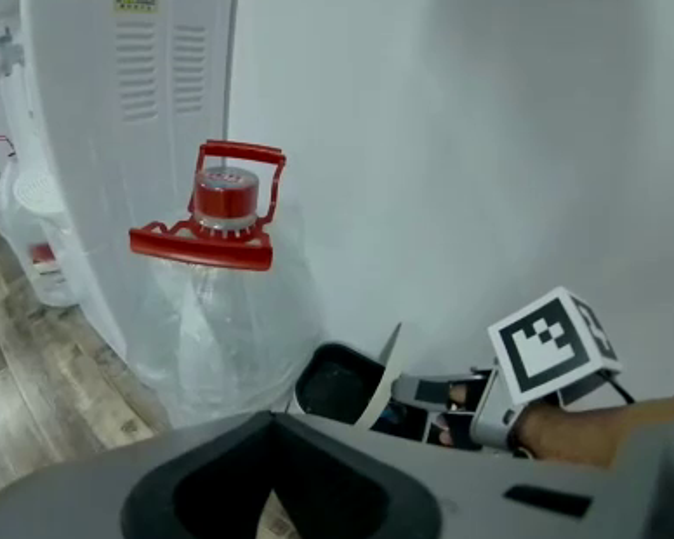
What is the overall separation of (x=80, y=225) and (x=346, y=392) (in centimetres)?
54.7

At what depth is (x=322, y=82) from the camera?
313 millimetres

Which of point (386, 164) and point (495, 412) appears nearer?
point (495, 412)

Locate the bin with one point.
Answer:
[339,381]

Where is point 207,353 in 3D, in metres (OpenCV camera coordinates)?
(-0.110, 0.074, 0.201)

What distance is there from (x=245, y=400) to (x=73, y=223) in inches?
11.86

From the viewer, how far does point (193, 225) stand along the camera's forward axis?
0.748ft

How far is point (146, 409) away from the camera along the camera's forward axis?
422mm

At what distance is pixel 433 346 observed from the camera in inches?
17.45

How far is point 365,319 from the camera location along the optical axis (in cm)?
47.8

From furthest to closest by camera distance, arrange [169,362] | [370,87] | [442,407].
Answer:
[370,87] > [442,407] > [169,362]

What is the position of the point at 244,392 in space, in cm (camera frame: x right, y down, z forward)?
(-9.2, 12.8, 24.1)

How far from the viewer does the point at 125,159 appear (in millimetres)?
248

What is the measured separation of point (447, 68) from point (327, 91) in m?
0.15

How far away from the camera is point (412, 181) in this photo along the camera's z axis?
33.7cm

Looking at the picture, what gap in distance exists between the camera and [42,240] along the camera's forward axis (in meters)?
0.38

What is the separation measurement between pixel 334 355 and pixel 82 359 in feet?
2.09

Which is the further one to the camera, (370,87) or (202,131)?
(202,131)
